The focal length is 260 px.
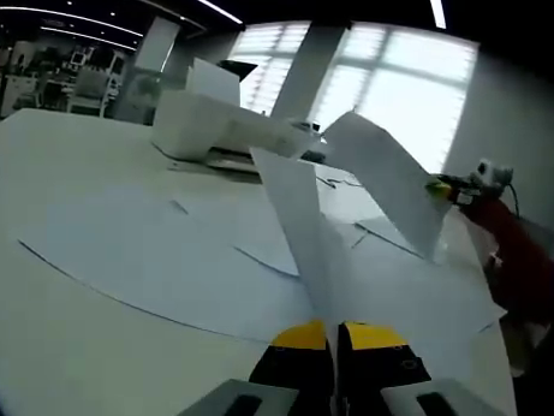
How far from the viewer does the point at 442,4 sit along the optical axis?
53.76 inches

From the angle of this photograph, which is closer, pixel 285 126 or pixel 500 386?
pixel 500 386

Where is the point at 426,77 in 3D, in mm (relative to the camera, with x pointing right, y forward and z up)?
(1568, 2165, 1469)

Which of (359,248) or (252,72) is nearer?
(359,248)

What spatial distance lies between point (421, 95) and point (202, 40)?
497.1cm

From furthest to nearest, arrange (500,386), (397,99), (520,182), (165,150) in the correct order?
(397,99) → (520,182) → (165,150) → (500,386)

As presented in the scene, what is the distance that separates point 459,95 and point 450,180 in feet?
7.953

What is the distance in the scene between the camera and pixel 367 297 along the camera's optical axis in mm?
235

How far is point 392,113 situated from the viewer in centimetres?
243.0

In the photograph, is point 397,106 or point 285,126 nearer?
point 285,126

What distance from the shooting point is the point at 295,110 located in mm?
3140

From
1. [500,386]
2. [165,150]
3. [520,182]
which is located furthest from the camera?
[520,182]

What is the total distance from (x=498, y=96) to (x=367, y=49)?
168.7 cm

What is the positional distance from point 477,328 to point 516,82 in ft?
9.763

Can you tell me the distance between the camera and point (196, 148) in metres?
0.535

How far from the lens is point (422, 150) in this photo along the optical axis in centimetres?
225.1

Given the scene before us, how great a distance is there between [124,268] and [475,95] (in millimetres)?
2977

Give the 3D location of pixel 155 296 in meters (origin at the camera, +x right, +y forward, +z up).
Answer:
(-0.086, 0.152, -0.059)

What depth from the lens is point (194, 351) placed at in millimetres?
122

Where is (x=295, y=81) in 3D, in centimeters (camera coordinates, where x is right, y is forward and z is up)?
(17.9, 314.9, 172.1)

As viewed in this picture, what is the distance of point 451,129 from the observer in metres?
2.044

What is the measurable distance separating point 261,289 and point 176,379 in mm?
114

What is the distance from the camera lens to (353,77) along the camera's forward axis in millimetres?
2687
